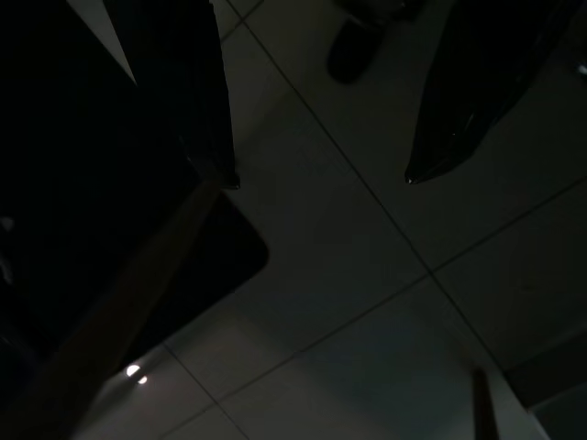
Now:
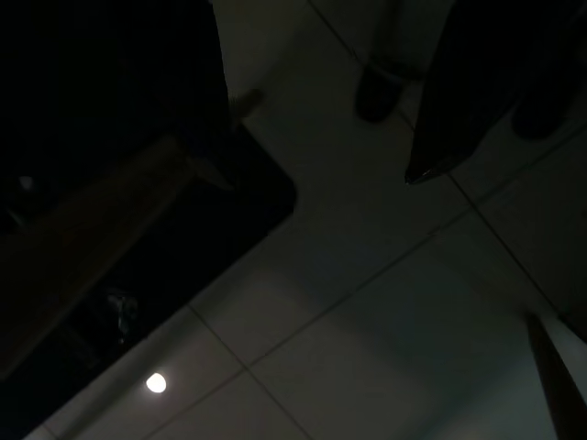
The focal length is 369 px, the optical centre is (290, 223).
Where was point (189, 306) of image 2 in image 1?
[164, 345]
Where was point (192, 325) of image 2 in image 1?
[166, 362]
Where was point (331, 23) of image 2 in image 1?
[305, 101]
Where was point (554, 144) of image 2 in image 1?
[504, 224]
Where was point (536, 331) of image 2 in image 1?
[479, 389]
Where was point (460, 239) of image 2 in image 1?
[417, 301]
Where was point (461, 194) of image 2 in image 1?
[419, 262]
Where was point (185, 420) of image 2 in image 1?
out of view
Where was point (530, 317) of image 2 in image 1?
[477, 373]
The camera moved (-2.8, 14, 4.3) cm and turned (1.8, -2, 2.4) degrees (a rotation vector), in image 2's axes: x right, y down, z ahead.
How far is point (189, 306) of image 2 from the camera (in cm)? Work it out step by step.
In image 1: (164, 345)
Lens distortion: small
With the camera's turn undone = (164, 345) rotated by (-1.8, 2, -2.4) degrees = (182, 361)
Shift in y = 361 − 306 = 55 px
Pixels from centre = 361 − 223 = 138 px
Depth = (focal length × move down − pixels from centre × move ahead) / shift = (369 × 14 − 138 × 4.3) / 55 = (5166 − 593.4) / 55 = 4572.6 / 55 = 83.1 cm
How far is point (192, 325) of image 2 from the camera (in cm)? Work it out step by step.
In image 1: (166, 362)
Lens distortion: small
With the camera's turn undone = (166, 362) rotated by (-1.8, 2, -2.4) degrees = (185, 379)
Shift in y = 379 − 325 = 54 px
Pixels from centre = 379 − 223 = 156 px
Depth = (focal length × move down − pixels from centre × move ahead) / shift = (369 × 14 − 156 × 4.3) / 54 = (5166 − 670.8) / 54 = 4495.2 / 54 = 83.2 cm
